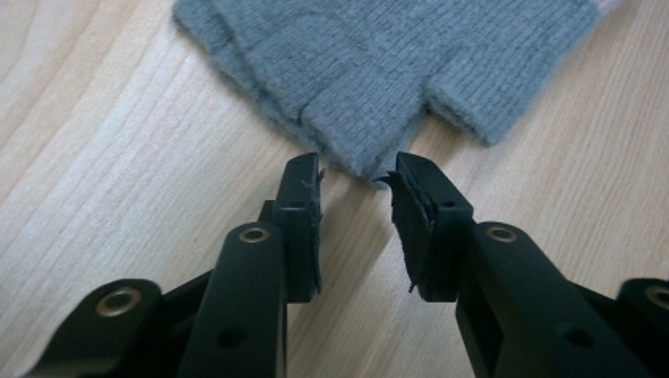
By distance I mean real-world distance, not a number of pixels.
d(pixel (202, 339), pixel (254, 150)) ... 2.9 inches
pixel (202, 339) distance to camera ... 1.9 inches
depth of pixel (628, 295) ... 2.4 inches
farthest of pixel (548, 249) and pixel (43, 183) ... pixel (548, 249)
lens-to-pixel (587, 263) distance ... 4.9 inches
